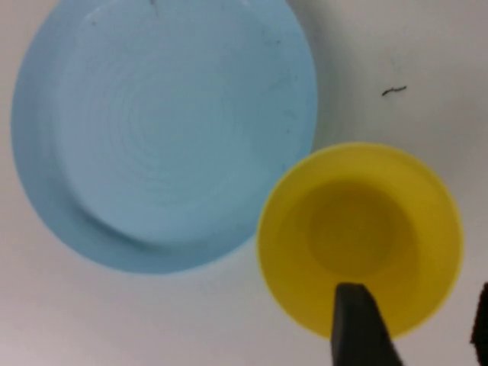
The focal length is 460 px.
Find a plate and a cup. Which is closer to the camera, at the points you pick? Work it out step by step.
Plate: at (164, 130), depth ~ 29.3 cm
Cup: at (358, 222), depth ~ 26.3 cm
Comparison: 26.3 < 29.3
Closer to the camera: cup
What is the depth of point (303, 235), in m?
0.266
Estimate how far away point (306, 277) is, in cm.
24.6
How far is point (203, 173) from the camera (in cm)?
28.7
